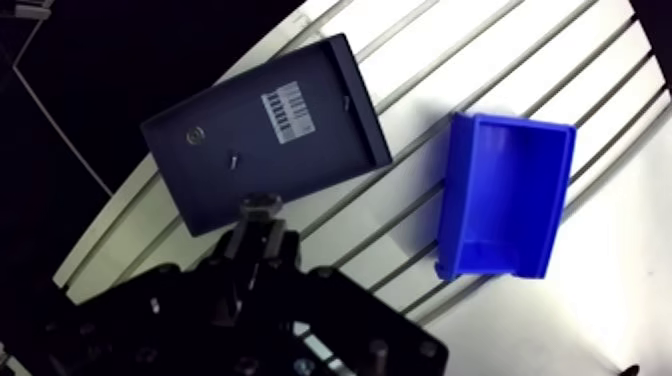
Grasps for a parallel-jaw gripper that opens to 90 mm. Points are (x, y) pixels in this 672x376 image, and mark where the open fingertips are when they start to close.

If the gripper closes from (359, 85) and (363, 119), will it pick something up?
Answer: No

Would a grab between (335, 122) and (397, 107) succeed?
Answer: Yes

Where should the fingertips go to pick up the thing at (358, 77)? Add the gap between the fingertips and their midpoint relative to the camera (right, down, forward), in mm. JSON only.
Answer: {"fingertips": [[346, 127], [401, 141]], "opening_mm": 53, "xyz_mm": [39, -60, 354]}

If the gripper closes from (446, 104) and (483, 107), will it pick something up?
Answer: No

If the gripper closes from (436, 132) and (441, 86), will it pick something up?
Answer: No

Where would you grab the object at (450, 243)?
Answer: [[433, 188], [480, 192]]

